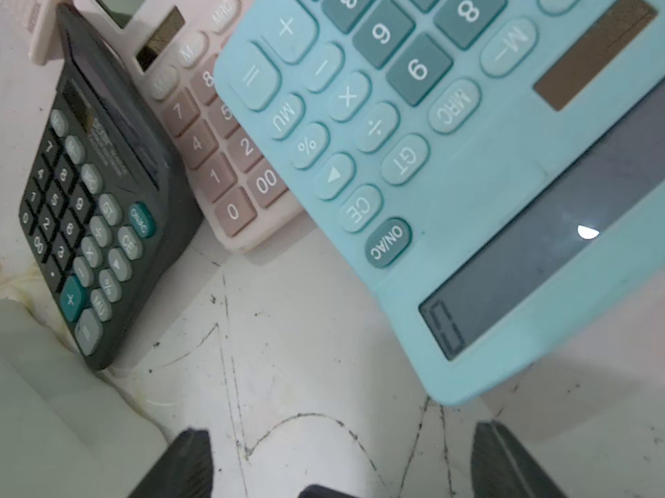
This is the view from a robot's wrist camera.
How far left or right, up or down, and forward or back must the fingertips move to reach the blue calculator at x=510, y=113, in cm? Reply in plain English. Move the gripper 4.9 centimetres right, 4.6 centimetres up and 6.7 centimetres forward.
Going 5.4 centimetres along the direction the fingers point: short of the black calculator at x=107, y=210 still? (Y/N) Y.
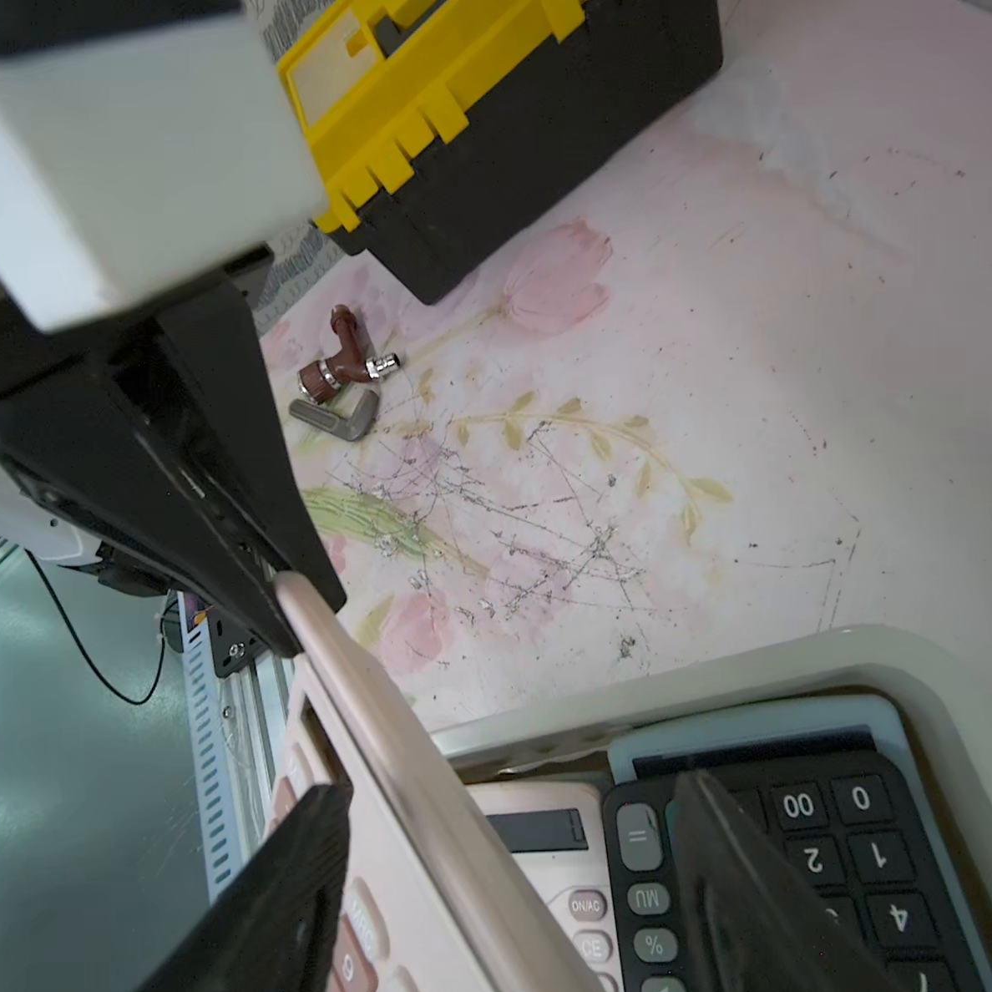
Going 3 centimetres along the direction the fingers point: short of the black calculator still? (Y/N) Y.
